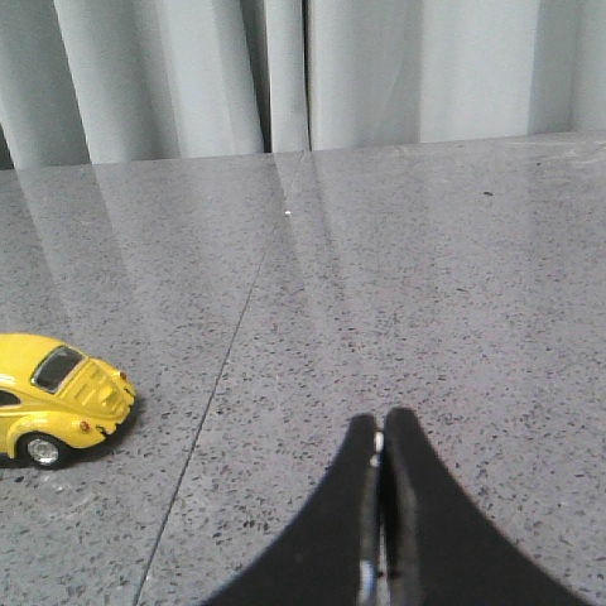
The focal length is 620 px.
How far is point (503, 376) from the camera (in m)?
0.275
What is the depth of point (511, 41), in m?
0.628
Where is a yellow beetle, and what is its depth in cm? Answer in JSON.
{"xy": [53, 400], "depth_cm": 23.8}
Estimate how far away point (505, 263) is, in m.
0.383
